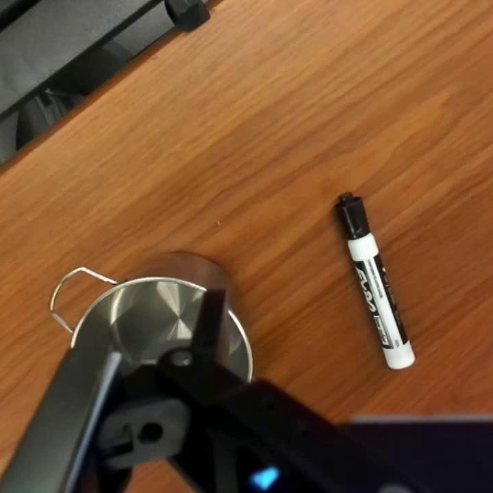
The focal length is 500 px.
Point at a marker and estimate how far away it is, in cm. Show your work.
Position in the image: (350, 206)
Opposite edges: (344, 193), (403, 367)
Apparent size = sqrt((403 - 344)^2 + (367 - 193)^2) = 184 px
Real size ≈ 12.5 cm
Depth = focal length * real size / apparent size = 500 * 12.5 / 184 = 34.0 cm
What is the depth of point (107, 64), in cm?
32.4
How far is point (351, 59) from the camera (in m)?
0.307
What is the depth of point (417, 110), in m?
0.317
